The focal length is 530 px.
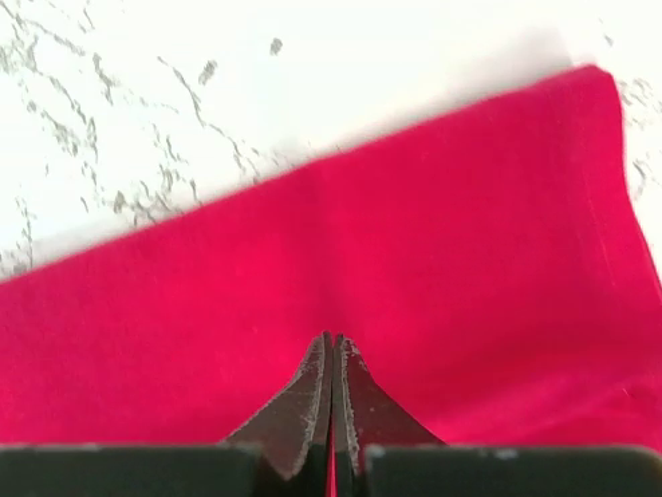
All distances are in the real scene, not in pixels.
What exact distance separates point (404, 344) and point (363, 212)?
0.05 meters

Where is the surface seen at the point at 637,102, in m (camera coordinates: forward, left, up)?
(0.193, -0.114, 0.054)

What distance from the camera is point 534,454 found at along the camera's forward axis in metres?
0.03

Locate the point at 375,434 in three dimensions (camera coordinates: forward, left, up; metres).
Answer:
(0.080, -0.007, -0.029)

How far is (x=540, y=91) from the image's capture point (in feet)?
0.62

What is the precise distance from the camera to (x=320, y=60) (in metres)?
0.19

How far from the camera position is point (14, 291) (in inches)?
7.42

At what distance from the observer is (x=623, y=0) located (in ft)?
0.64

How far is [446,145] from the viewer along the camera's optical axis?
7.45 inches

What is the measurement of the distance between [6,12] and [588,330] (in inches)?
9.47

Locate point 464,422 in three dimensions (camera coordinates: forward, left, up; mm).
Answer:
(180, -47, -61)

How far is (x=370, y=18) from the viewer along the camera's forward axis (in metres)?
0.19

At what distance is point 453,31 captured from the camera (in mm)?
194

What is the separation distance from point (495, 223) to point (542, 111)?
4.3 cm

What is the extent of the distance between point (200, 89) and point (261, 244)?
0.06 m

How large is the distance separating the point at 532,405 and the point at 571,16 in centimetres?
14.2

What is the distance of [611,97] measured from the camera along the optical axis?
0.19m

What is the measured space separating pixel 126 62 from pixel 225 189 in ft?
0.19
